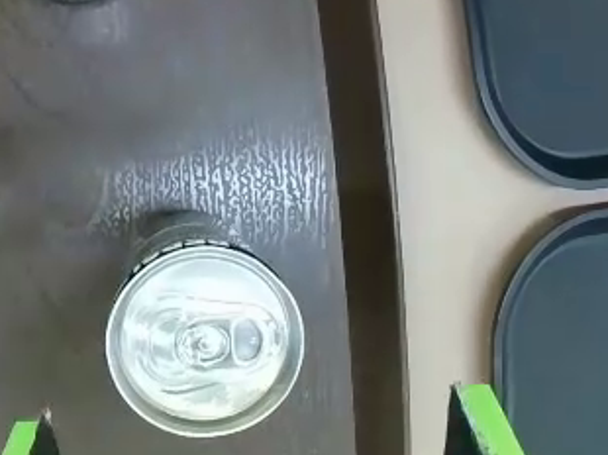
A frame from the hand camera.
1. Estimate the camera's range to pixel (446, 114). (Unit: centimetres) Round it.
About 32 cm
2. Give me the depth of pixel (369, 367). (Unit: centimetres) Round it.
About 31 cm
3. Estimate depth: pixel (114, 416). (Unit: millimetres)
About 298 mm
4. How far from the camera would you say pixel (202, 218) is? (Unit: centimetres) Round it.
About 30 cm
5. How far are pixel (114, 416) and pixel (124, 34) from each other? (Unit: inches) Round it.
About 7 in
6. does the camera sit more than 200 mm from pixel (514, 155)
Yes
